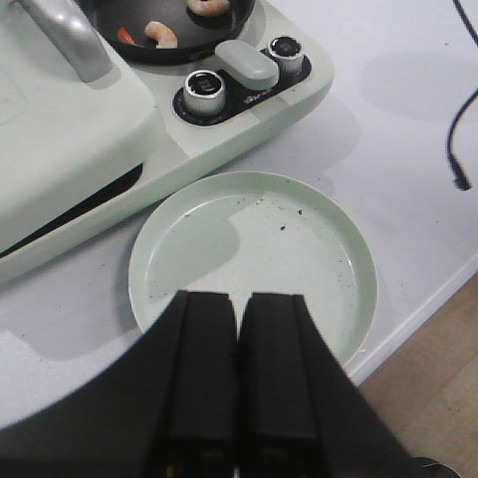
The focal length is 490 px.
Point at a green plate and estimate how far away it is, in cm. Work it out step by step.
Pixel: (238, 234)
Edges: (136, 240), (375, 280)
Apparent span = √((375 − 136)² + (280 − 240)²) = 242 px
Real span ≈ 18.4 cm
Depth = focal length × real span ÷ apparent span = 490 × 18.4 ÷ 242 = 37.3 cm
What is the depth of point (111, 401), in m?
0.070
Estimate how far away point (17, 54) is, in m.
0.337
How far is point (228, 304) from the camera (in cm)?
10.8
